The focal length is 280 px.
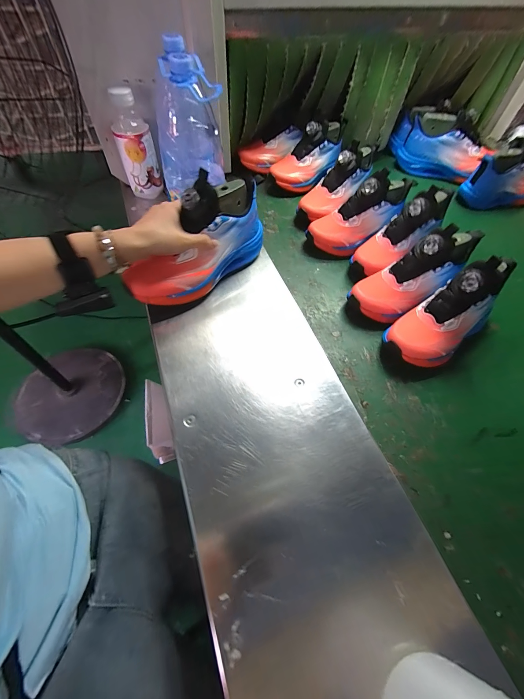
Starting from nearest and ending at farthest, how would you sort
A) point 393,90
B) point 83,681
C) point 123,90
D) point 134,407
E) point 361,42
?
point 83,681 < point 123,90 < point 361,42 < point 393,90 < point 134,407

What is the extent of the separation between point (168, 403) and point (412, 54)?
3.016 feet

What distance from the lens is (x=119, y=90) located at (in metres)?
0.486

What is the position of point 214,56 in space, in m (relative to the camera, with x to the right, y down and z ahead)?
(-0.088, -0.546, 0.530)

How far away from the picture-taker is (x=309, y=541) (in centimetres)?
30.0

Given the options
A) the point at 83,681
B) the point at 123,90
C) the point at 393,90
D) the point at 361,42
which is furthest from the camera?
the point at 393,90

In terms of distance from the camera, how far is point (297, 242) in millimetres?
623

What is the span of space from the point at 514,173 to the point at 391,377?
62.9 centimetres

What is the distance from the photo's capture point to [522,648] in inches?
11.32

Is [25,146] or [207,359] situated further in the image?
[25,146]

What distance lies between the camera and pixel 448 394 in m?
0.435

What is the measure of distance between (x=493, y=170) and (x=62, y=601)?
107.2 centimetres

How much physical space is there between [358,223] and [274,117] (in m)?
0.360

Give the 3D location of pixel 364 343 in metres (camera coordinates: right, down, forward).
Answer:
(0.173, -0.010, 0.480)

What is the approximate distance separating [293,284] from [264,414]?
0.902 feet

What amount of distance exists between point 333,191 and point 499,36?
562 mm

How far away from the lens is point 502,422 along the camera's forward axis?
42.3cm

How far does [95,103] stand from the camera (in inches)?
20.43

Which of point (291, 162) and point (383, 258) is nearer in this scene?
point (383, 258)

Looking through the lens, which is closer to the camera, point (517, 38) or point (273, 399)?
point (273, 399)

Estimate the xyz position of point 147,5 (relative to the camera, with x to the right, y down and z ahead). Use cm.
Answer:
(-19.2, -57.8, 47.9)

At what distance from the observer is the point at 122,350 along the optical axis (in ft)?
4.257

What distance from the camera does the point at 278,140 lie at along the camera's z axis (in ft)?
2.347
